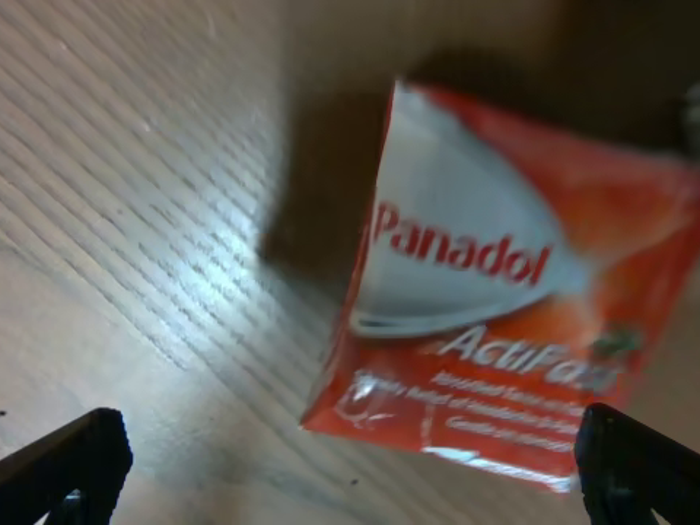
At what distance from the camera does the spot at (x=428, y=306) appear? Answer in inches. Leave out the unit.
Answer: 3.9
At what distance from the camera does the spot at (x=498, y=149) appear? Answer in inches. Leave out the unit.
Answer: 3.5
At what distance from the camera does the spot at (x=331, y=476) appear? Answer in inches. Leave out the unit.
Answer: 6.4
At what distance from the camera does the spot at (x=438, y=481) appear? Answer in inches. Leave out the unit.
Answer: 6.3
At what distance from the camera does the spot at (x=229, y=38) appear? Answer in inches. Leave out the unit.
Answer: 4.7
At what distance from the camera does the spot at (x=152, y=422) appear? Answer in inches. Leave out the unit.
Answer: 6.3
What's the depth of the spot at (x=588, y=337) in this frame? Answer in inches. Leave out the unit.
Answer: 4.0
